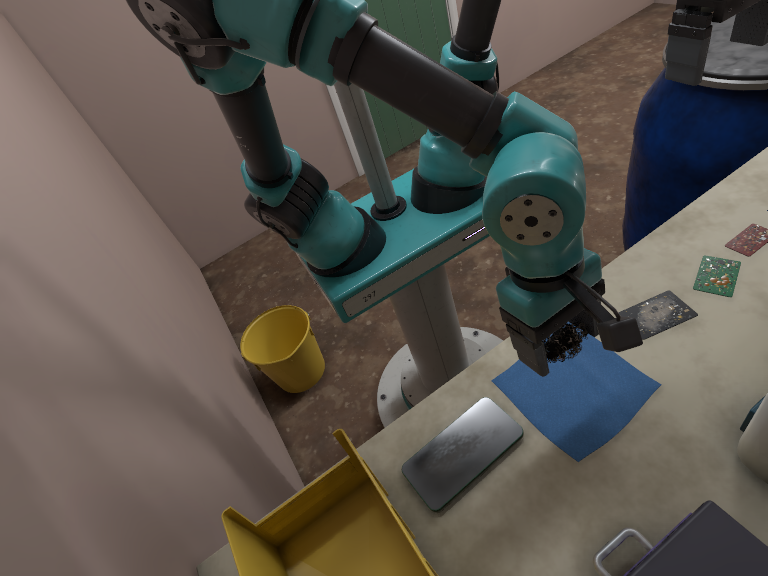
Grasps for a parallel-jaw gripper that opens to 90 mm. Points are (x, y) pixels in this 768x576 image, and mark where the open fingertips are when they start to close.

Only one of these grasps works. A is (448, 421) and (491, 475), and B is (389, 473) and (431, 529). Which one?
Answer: A

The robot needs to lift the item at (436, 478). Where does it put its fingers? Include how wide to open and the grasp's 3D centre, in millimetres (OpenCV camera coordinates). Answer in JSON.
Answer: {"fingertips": [[439, 427], [488, 480]], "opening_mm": 90, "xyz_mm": [98, 206, 574]}

